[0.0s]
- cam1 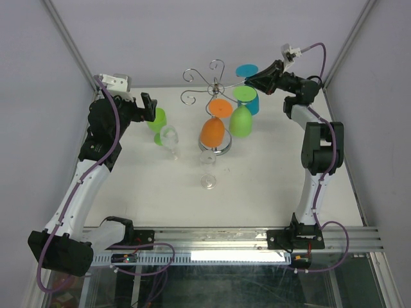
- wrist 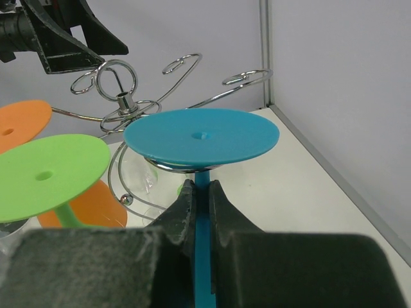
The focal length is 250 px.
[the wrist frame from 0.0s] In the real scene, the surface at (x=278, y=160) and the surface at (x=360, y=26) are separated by 32.8 centimeters, point to point.
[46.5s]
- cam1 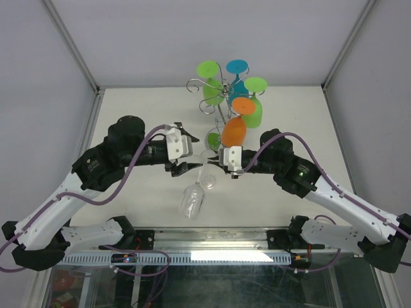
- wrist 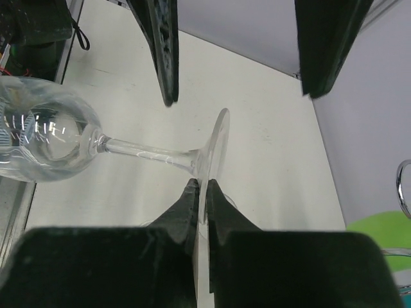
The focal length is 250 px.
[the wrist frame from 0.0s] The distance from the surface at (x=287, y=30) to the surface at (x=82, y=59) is 54.8 centimeters.
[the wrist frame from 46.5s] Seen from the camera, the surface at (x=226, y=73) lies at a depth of 67.2 centimeters.
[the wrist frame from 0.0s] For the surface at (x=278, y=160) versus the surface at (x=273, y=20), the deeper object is the surface at (x=273, y=20).
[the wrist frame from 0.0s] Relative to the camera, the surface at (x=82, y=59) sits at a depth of 36.3 centimeters.
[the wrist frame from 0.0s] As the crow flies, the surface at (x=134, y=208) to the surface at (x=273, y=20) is 66.3 centimeters.
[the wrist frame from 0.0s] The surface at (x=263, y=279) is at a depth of 3.0 centimeters.
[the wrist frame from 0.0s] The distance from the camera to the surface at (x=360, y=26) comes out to 41.3 centimeters.
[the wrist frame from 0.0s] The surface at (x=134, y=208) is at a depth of 58.3 centimeters.
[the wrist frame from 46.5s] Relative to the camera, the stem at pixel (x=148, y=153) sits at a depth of 15.2 centimeters.
